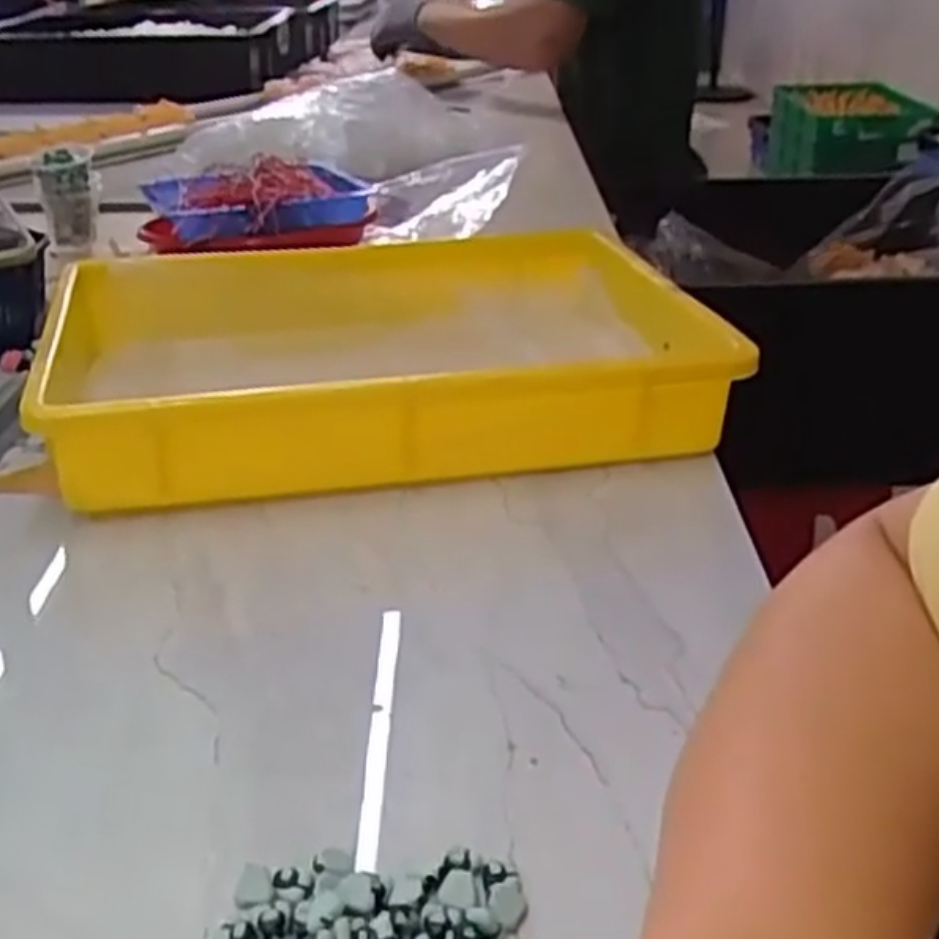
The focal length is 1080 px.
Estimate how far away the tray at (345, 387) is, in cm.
63.9
